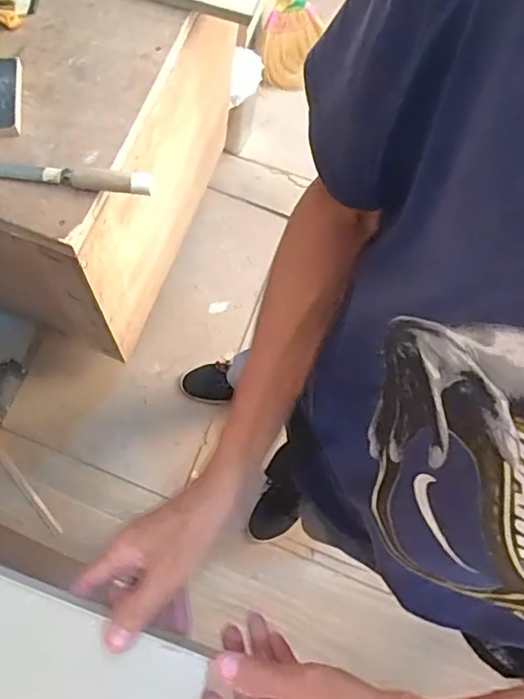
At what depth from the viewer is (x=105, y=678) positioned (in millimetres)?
364

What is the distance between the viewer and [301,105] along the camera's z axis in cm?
155.5

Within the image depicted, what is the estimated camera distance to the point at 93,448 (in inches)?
54.77

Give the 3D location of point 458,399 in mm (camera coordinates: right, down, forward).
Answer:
(97, 25, 295)

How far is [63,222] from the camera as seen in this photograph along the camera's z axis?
66.0cm

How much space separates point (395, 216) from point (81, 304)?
0.707 meters

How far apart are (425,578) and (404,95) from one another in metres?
0.282

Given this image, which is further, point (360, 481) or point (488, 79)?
point (360, 481)

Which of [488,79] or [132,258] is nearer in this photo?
[488,79]

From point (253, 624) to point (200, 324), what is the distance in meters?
1.095

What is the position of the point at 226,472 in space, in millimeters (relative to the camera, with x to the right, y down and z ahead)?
(-28, 87, 387)

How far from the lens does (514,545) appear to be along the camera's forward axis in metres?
0.268

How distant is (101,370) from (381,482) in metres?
1.128

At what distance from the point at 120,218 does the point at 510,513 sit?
712mm

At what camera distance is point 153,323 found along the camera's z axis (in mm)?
1435

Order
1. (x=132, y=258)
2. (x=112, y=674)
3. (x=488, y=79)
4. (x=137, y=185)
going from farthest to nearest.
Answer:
(x=132, y=258) → (x=137, y=185) → (x=112, y=674) → (x=488, y=79)

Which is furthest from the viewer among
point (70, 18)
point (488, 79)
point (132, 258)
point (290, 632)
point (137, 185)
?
point (290, 632)

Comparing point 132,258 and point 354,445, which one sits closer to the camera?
point 354,445

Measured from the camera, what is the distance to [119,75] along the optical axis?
2.375 ft

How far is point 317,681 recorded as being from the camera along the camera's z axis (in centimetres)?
35.2

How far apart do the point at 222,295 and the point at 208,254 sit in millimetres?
125

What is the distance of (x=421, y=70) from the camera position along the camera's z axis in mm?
259

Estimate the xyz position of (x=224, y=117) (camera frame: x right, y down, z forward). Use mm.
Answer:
(-101, -582, 1321)
